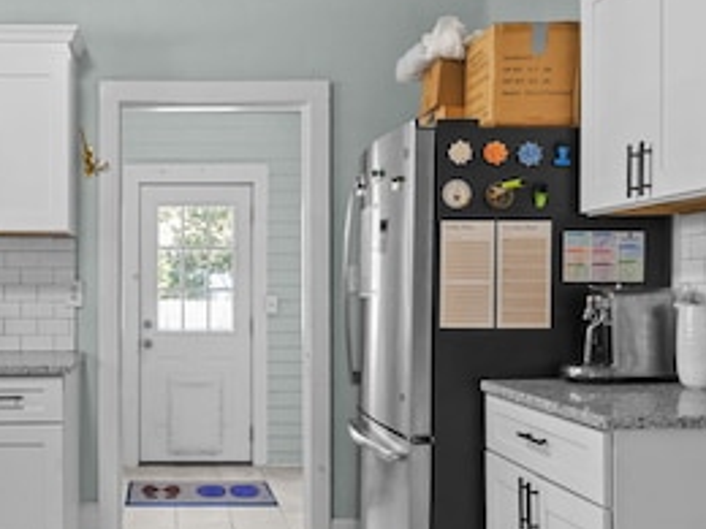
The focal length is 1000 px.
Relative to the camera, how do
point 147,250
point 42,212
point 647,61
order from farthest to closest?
point 147,250
point 42,212
point 647,61

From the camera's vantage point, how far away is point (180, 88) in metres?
4.38

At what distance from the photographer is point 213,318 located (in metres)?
6.65

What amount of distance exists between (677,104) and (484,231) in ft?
2.51

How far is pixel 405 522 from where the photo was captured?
338 centimetres

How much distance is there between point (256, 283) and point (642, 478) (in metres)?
4.41

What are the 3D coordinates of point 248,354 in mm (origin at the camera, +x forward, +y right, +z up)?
(6647, -702, -598)

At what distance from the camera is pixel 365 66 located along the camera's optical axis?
4.58 meters

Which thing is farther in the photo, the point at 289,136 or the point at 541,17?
the point at 289,136

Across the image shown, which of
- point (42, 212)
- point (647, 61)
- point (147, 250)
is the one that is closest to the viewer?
point (647, 61)

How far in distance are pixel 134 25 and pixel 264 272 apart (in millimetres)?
2514

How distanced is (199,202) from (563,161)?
3.59 m

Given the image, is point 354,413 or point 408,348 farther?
point 354,413

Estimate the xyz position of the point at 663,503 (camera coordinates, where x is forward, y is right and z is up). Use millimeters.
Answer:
(2456, 705, -558)

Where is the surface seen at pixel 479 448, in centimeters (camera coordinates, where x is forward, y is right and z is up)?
(335, 40, -60)

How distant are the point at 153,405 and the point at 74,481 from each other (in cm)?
261

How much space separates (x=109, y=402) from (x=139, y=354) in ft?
7.50

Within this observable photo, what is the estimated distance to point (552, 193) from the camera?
340cm

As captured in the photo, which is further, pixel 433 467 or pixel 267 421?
pixel 267 421

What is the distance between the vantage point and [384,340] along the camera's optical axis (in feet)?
11.8

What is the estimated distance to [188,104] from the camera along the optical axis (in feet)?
14.5

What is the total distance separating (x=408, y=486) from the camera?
3.36 m

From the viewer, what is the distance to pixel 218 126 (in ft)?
21.6
